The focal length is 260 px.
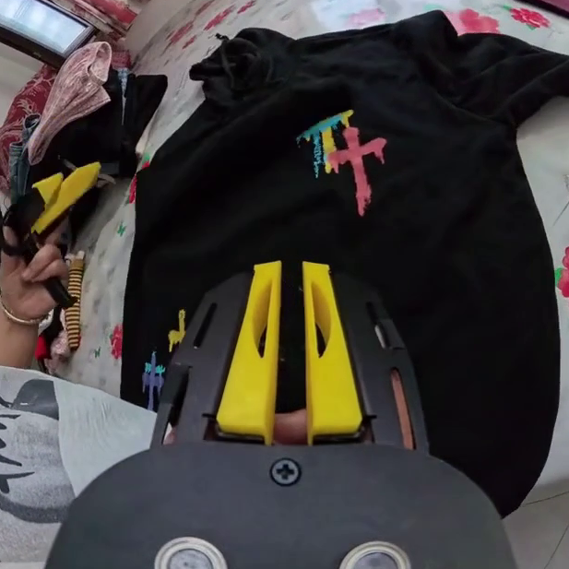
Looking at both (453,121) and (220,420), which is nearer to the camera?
(220,420)

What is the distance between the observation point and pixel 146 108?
1.954ft

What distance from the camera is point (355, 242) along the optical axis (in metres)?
0.257

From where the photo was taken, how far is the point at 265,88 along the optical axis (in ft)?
1.242

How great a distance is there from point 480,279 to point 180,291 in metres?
0.392

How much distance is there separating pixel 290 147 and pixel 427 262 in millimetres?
234

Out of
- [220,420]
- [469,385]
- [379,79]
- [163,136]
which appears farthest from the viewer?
[163,136]

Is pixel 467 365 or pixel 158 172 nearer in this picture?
pixel 467 365

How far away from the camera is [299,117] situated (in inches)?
11.81

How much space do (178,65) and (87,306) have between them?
0.932 metres

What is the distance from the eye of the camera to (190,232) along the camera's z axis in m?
0.395

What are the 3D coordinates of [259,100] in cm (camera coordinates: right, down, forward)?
(-4.1, -31.7, 37.6)

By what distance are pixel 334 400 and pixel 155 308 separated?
1.399 ft

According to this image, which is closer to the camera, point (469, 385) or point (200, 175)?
point (469, 385)

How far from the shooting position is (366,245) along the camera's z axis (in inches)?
9.88

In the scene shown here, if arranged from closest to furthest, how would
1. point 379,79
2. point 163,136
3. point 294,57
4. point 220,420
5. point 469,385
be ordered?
point 220,420 → point 469,385 → point 379,79 → point 294,57 → point 163,136

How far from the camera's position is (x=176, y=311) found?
38.6cm

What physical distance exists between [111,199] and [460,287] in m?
0.924

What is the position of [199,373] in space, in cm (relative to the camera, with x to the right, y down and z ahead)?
(-2.5, 2.7, 7.2)

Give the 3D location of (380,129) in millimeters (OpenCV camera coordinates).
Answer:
(115, -181, 260)

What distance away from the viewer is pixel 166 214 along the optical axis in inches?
16.14

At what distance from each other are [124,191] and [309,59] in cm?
62.0

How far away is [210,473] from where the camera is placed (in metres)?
0.046
